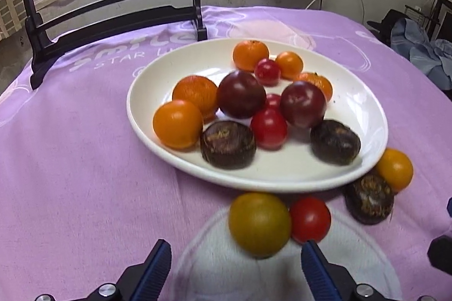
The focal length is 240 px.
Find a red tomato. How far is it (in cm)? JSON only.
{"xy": [269, 127], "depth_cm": 17.5}
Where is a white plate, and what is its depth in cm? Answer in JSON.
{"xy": [291, 168], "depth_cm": 18.2}
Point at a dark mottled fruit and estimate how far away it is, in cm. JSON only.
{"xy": [335, 144], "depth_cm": 16.8}
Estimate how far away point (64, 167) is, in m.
0.185
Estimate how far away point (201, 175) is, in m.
0.139
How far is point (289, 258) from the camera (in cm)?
14.7
